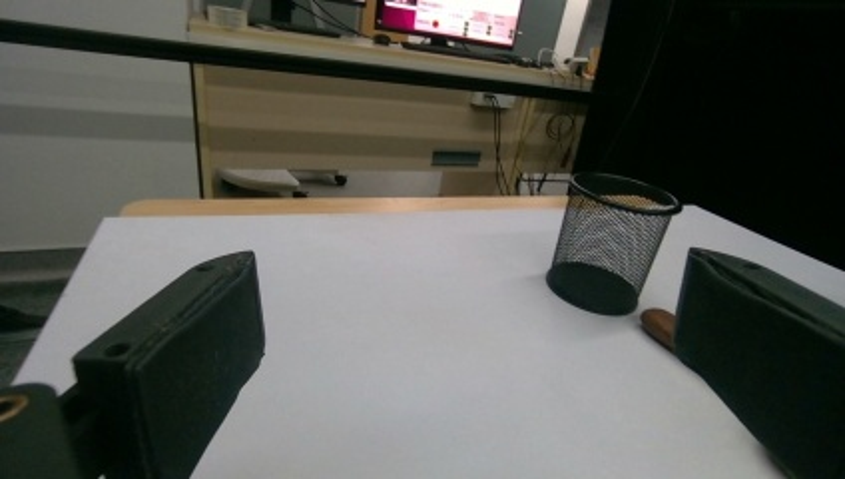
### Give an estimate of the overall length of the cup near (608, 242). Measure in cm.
My estimate is 12 centimetres.

